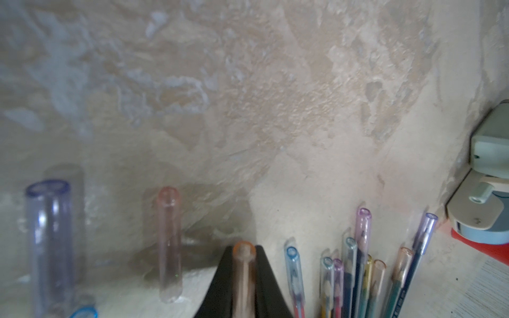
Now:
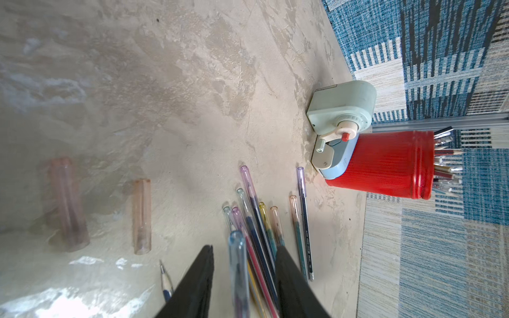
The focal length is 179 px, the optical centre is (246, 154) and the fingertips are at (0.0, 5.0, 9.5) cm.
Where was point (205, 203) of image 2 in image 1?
[305, 249]
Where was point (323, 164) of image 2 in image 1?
[473, 220]
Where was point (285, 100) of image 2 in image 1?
[452, 114]
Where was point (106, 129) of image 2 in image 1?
[222, 151]
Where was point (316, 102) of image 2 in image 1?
[499, 123]
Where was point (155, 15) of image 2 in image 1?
out of view
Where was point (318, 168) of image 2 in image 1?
[458, 221]
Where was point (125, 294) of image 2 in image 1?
out of view
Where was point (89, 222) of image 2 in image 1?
[184, 262]
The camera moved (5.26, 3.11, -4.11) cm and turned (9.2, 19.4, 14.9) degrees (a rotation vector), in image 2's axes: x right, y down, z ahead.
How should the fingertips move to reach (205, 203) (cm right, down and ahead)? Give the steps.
Match in image 1: (305, 249)
Lens distortion: small
With the camera's turn undone = (305, 249) rotated by (-9.2, -19.4, -14.9) degrees = (272, 268)
Disparity in x = 272 - 205 = 67 px
Pixels from centre = 272 - 246 = 26 px
Depth = (focal length × move right - pixels from centre × move ahead) / disparity = (179 × 5.26 - 26 × (-4.11)) / 67 = (941.54 - (-106.86)) / 67 = 1048.4 / 67 = 15.6 cm
Right of the camera ≈ -3.6 cm
Down from the camera ≈ 4.1 cm
Offset = (right, down, depth) - fingertips = (-3.6, 4.1, 15.6) - (0.0, 5.0, 9.5) = (-3.6, -0.9, 6.1) cm
Would closing now pinch that exact spot? no
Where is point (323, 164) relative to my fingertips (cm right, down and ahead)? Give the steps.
Match in image 1: (473, 220)
Lens distortion: small
With the camera's turn undone = (473, 220) rotated by (-9.2, -19.4, -14.9) degrees = (374, 190)
Disparity in x = 374 - 323 = 51 px
Pixels from centre = 374 - 246 = 128 px
Depth = (focal length × move right - pixels from centre × move ahead) / disparity = (179 × 5.26 - 128 × (-4.11)) / 51 = (941.54 - (-526.08)) / 51 = 1467.62 / 51 = 28.8 cm
Right of the camera ≈ 12.5 cm
Down from the camera ≈ 1.5 cm
Offset = (right, down, depth) - fingertips = (12.5, 1.5, 28.8) - (0.0, 5.0, 9.5) = (12.5, -3.5, 19.3) cm
Would closing now pinch that exact spot? no
